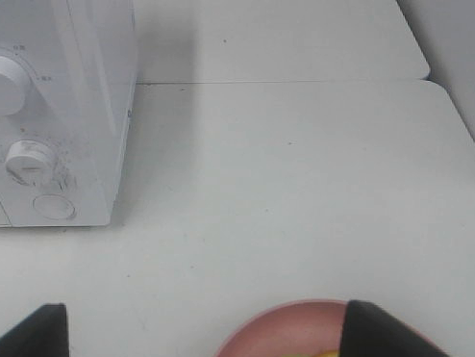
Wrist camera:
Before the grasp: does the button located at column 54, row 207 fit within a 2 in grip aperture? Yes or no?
yes
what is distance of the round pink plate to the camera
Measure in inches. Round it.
15 in
